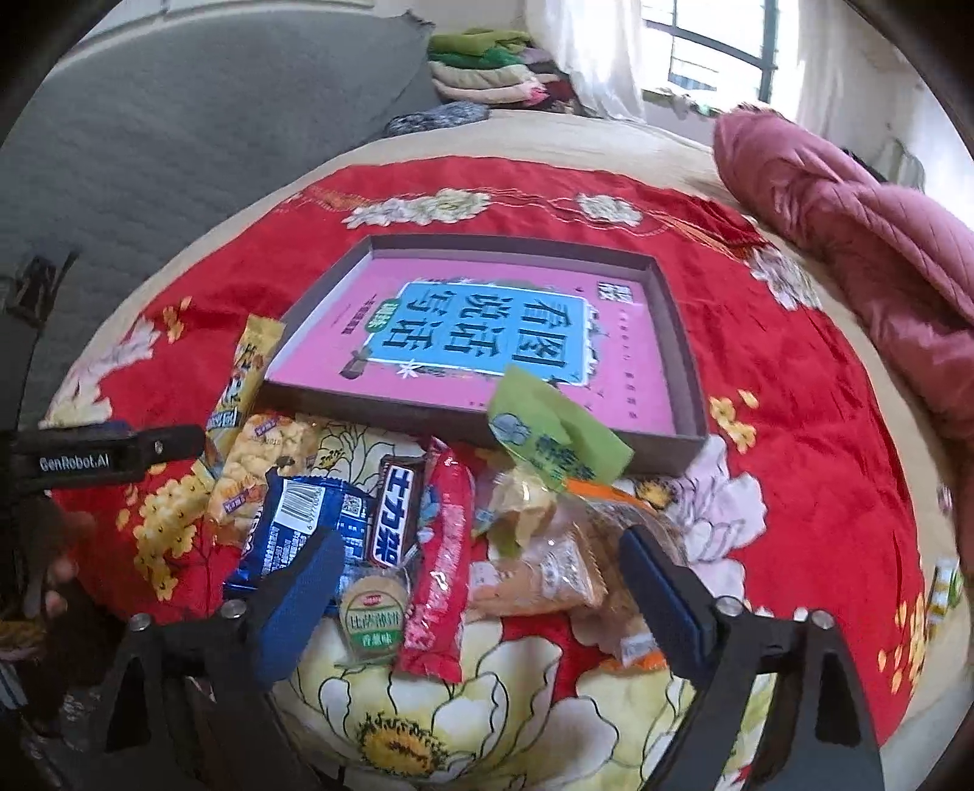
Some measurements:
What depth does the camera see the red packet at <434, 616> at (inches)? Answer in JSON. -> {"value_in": 5.0}
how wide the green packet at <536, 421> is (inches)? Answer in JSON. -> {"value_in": 1.5}
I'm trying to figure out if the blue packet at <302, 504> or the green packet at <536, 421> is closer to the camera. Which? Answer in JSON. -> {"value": "blue packet"}
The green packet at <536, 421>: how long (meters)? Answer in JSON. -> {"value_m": 0.075}
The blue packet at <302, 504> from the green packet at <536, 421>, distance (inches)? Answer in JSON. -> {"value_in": 4.7}
